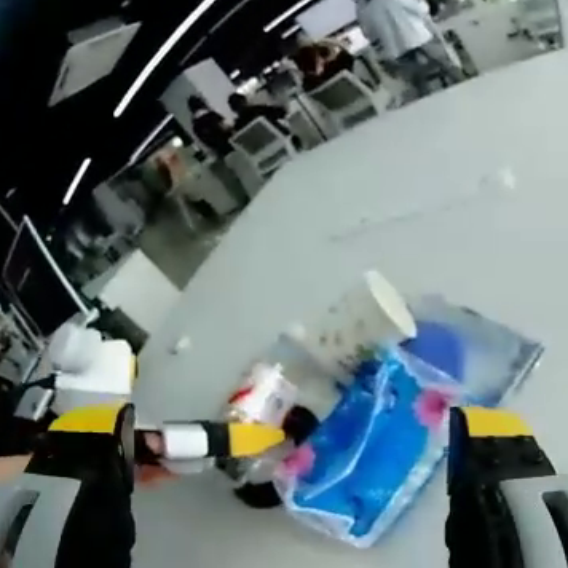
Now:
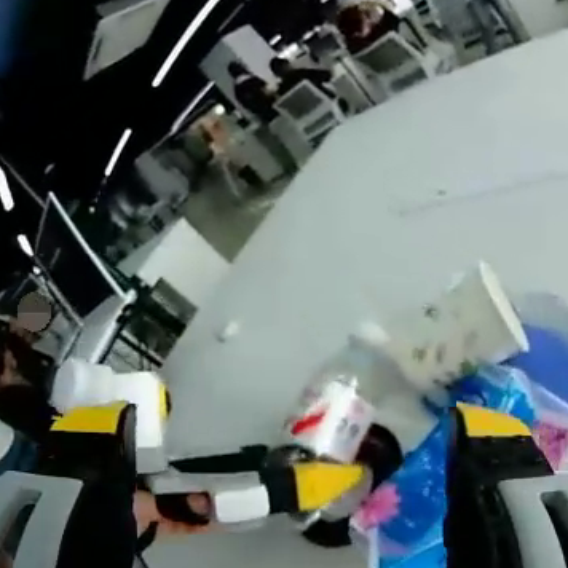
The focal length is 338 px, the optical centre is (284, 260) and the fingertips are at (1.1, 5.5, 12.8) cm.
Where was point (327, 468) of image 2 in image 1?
[256, 426]
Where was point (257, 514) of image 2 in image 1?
[197, 454]
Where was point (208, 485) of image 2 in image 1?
[161, 426]
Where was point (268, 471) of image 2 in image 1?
[207, 425]
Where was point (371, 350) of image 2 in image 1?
[296, 344]
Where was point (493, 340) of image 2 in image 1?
[376, 325]
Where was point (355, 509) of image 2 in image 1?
[277, 464]
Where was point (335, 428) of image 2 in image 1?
[264, 400]
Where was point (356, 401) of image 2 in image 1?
[280, 380]
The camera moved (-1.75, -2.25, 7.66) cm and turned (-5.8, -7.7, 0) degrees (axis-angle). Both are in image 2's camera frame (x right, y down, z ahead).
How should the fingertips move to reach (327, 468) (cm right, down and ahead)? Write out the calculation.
Same point in image 1: (256, 426)
Lens distortion: too large to triangulate
Depth by eye ≈ 18.3 cm
Right of the camera ≈ 2.7 cm
Down from the camera ≈ 13.1 cm
Offset = (right, down, depth) - fingertips = (2.7, 13.1, 18.3) - (1.1, 5.5, 12.8) = (1.6, 7.6, 5.5) cm
Would closing now pinch that exact spot? no
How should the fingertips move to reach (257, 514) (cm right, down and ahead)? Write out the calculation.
Same point in image 1: (197, 454)
Lens distortion: too large to triangulate
Depth by eye ≈ 15.1 cm
Right of the camera ≈ -1.5 cm
Down from the camera ≈ 14.4 cm
Offset = (right, down, depth) - fingertips = (-1.5, 14.4, 15.1) - (1.1, 5.5, 12.8) = (-2.6, 8.9, 2.3) cm
Would closing now pinch that exact spot? no
